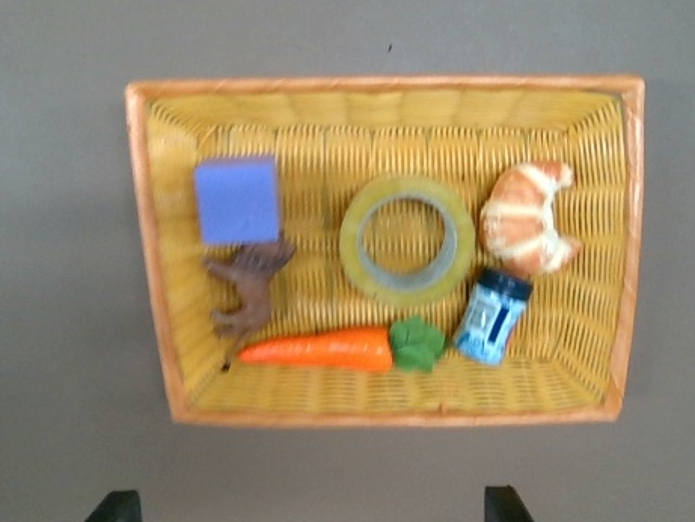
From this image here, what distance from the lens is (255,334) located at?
0.546 metres

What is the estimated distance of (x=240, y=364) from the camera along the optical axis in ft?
1.777

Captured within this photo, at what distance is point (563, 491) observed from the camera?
58.1 centimetres

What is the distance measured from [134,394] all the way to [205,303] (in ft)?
0.424

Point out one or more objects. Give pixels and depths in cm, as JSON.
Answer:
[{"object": "yellow basket", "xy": [380, 85], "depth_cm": 43.6}]

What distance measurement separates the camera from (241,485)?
1.916 feet

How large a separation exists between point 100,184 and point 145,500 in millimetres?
320

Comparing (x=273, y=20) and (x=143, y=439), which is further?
(x=143, y=439)

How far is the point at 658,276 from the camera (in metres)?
0.534

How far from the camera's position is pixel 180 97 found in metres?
0.445

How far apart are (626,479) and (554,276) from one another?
0.763 feet

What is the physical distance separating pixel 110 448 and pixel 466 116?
18.29 inches

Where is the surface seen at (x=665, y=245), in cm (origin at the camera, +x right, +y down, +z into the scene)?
(29.1, -1.4, 52.8)

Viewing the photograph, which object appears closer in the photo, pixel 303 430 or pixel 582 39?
pixel 582 39

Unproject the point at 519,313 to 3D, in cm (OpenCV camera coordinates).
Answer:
(14.8, 4.5, 49.9)

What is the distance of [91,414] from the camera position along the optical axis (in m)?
0.571

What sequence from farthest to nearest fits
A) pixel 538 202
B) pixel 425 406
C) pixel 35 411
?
pixel 35 411, pixel 425 406, pixel 538 202

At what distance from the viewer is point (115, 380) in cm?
56.4
